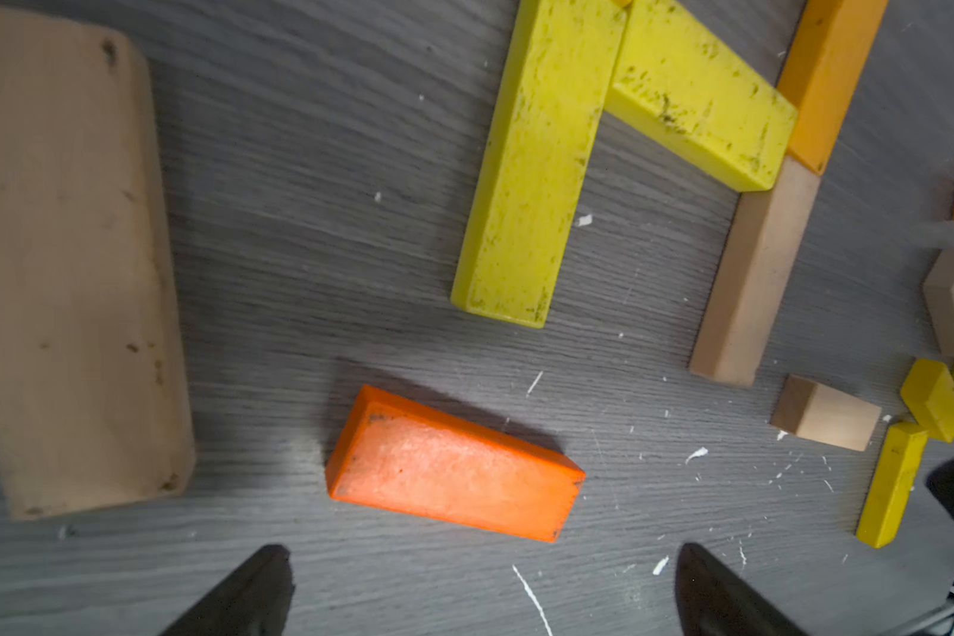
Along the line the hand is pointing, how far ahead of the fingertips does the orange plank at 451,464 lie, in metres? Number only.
0.031
